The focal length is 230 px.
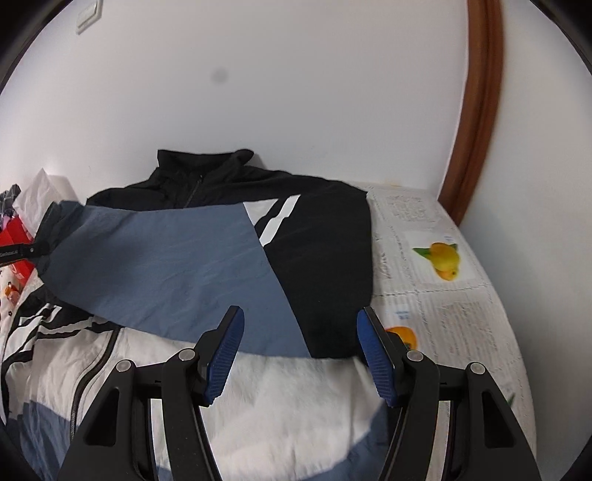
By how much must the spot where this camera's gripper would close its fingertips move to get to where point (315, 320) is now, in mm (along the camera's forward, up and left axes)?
(70, -24, -14)

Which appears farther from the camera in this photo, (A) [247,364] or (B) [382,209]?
(B) [382,209]

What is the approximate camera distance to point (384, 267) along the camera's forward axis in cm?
26.9

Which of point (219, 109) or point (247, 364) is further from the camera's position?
point (219, 109)

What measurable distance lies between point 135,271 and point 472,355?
41.4cm

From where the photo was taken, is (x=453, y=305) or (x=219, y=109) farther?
(x=219, y=109)

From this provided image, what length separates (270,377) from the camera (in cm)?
17.3

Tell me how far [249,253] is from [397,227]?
8.53 inches

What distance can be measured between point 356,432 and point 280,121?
43.5 cm

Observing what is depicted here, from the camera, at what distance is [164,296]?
21.5 centimetres

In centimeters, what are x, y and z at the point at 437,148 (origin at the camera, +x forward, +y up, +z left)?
(37.4, 21.6, -28.8)

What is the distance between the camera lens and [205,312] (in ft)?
0.670

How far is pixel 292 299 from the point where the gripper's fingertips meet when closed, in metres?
0.086

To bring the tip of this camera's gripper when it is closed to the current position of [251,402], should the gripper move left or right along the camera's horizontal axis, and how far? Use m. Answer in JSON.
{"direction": "left", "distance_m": 0.040}

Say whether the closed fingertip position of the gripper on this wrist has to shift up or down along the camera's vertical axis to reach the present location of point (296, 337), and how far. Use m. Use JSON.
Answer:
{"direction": "down", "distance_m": 0.037}

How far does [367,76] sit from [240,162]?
0.272m

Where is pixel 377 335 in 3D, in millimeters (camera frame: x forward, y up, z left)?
(86, -34, -32)

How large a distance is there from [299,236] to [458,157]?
38.8 centimetres

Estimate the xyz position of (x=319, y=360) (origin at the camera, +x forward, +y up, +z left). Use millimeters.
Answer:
(181, -92, -19)

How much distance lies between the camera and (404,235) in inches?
12.16

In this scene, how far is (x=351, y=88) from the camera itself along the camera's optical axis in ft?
1.013

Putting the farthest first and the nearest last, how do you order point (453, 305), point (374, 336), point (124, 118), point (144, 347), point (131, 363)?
1. point (124, 118)
2. point (453, 305)
3. point (144, 347)
4. point (374, 336)
5. point (131, 363)

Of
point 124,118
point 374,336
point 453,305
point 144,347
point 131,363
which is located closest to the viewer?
point 131,363

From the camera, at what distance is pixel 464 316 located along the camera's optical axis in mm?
214

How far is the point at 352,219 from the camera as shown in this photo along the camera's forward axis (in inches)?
12.08

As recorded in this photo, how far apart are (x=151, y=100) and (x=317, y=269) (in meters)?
0.429

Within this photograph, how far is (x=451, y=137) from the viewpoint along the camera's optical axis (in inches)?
13.88
